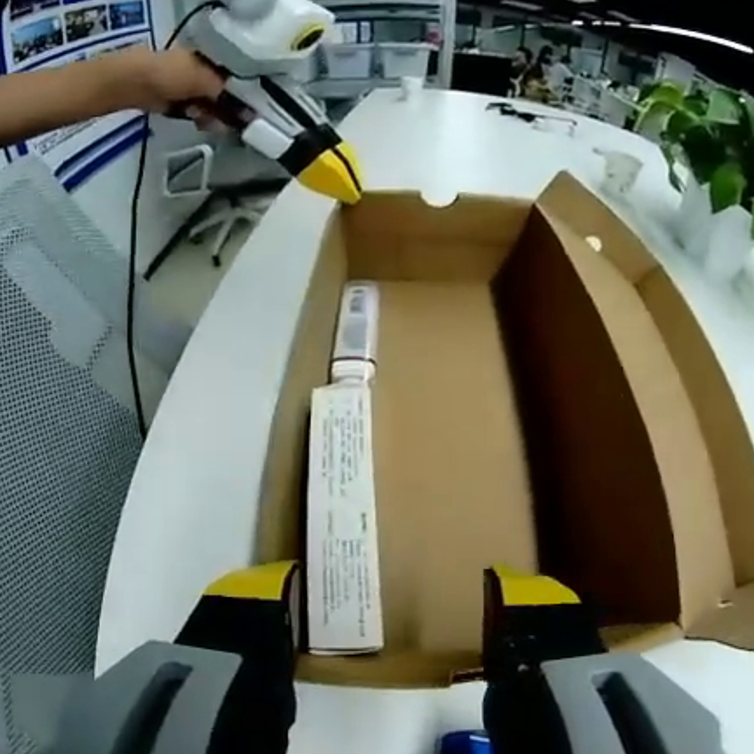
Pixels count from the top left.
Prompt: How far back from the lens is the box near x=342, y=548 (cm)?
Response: 13.1 centimeters.

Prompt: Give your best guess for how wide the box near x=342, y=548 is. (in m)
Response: 0.027 meters.

